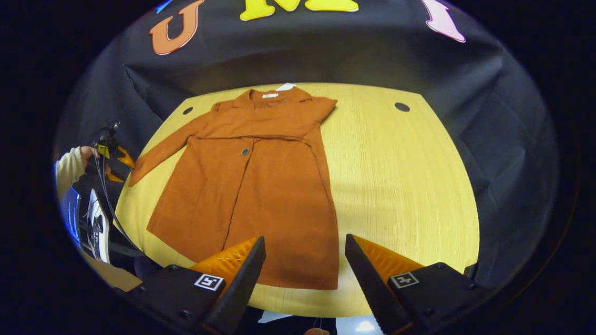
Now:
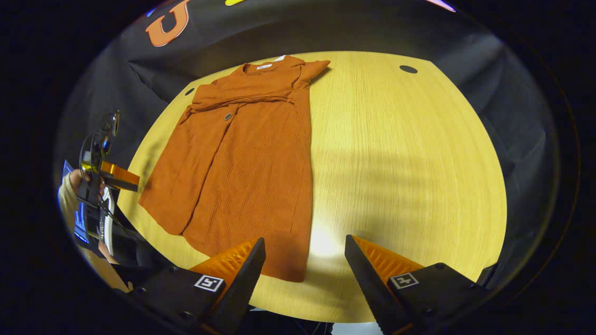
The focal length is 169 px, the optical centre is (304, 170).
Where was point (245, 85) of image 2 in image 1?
[256, 118]
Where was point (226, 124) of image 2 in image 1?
[245, 160]
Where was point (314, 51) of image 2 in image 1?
[317, 81]
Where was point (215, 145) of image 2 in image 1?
[237, 181]
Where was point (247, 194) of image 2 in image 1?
[281, 229]
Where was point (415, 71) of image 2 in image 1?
[407, 109]
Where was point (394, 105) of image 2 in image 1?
[392, 149]
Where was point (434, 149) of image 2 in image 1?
[422, 187]
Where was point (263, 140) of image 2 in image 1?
[287, 181]
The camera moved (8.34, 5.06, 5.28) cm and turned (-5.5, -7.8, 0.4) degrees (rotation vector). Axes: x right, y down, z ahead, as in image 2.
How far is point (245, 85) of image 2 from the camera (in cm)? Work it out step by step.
In image 1: (256, 118)
Lens distortion: too large to triangulate
Depth by eye ≈ 39.2 cm
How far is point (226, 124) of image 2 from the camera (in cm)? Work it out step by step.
In image 1: (245, 160)
Lens distortion: too large to triangulate
Depth by eye ≈ 32.3 cm
